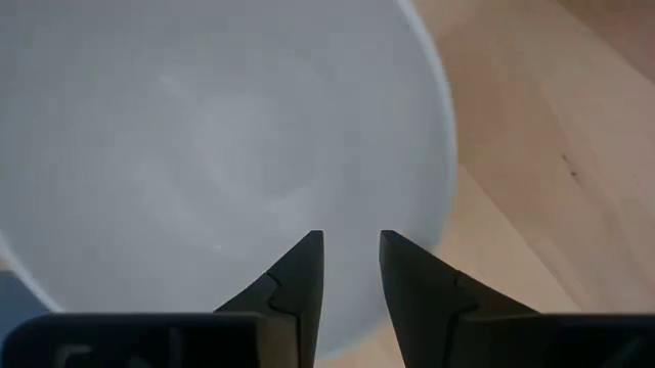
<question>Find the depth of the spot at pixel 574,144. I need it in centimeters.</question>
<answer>Approx. 14.2 cm</answer>
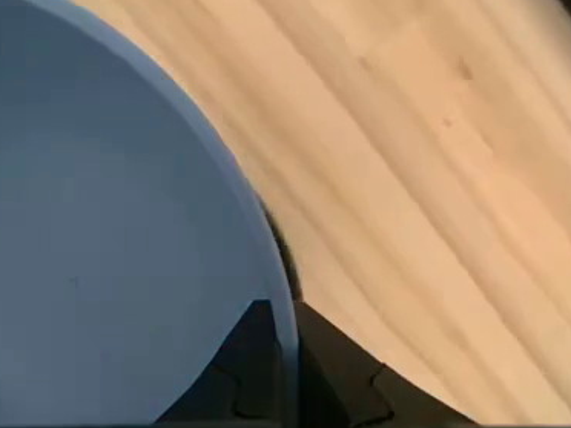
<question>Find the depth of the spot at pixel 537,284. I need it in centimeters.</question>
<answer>Approx. 30.8 cm</answer>
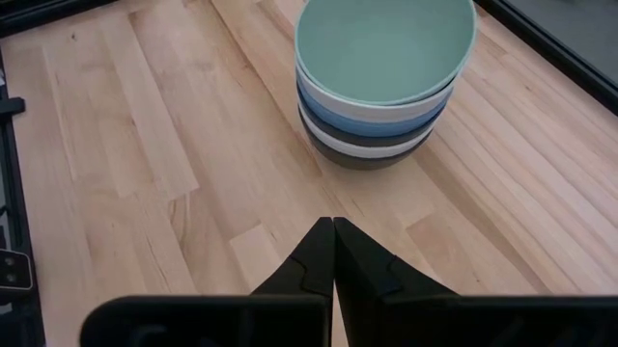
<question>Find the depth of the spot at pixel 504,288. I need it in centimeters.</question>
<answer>Approx. 32.4 cm</answer>
